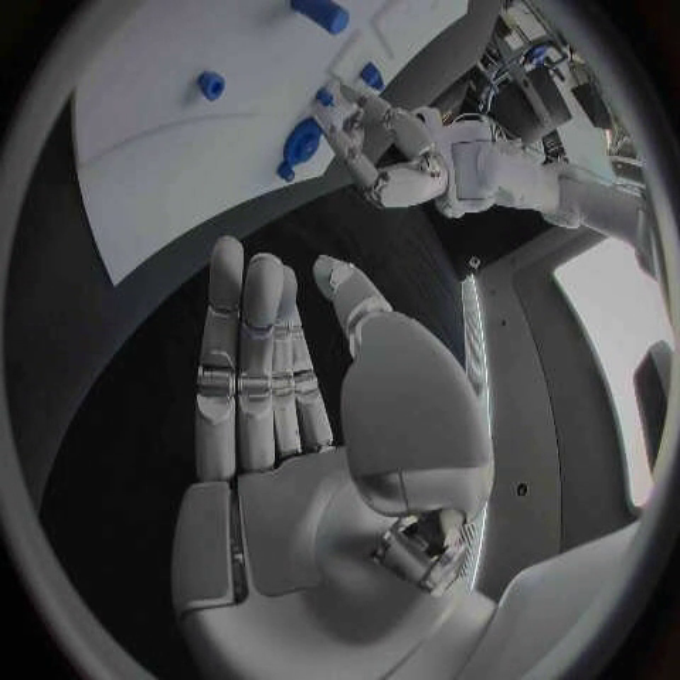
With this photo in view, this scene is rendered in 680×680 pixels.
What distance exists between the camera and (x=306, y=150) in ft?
0.649

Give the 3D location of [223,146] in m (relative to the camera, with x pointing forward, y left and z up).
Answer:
(0.117, 0.098, 0.135)

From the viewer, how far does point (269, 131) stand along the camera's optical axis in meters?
0.146

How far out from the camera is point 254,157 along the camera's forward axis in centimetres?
16.2

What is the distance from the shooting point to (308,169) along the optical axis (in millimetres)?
289

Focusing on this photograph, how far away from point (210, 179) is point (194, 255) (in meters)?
0.114

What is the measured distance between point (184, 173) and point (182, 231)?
2.37 inches

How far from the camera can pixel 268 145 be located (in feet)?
0.533

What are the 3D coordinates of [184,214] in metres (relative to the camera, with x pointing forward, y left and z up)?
(0.137, 0.146, 0.097)

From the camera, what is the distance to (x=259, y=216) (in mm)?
301

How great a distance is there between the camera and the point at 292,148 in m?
0.185

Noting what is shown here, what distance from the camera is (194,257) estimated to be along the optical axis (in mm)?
216

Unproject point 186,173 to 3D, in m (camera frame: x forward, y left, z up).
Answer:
(0.106, 0.122, 0.109)

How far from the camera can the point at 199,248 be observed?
21.3 cm
